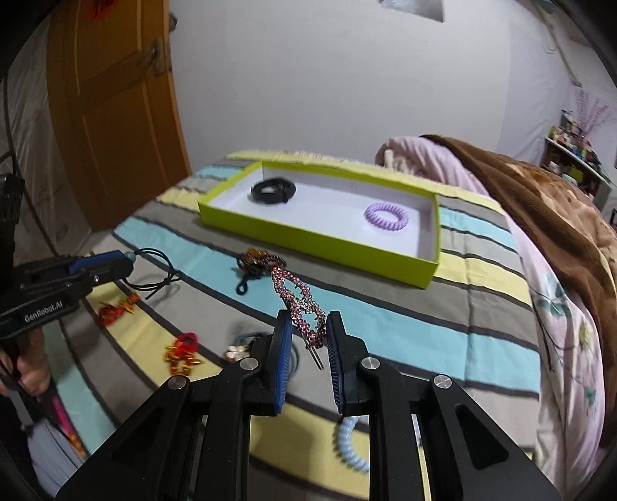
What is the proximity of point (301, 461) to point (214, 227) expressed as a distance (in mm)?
265

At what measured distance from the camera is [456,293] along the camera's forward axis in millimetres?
196

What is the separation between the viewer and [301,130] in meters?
1.17

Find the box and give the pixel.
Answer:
(316,235)

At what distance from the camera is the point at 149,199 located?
1057 mm

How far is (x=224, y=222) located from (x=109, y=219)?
4.906ft

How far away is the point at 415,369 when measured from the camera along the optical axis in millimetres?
149

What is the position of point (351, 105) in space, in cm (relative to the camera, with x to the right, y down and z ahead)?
(24.1, -83.4, 107.3)

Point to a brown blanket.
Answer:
[540,200]

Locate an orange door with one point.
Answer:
[111,96]

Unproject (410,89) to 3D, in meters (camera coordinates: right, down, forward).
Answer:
(0.586, -0.954, 0.983)

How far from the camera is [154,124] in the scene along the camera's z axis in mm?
776

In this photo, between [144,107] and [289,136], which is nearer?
[144,107]

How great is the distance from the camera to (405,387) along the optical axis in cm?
6.0

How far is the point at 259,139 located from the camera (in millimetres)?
1195

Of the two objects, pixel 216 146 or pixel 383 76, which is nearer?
pixel 383 76

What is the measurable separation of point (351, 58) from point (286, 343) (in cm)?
135.4

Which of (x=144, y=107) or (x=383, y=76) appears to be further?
(x=383, y=76)

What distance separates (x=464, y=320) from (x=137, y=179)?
1.39 metres

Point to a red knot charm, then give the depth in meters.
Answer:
(182,350), 0.152 meters

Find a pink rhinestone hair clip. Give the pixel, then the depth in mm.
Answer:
(296, 301), 129 mm

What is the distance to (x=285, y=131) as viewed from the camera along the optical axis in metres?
1.17
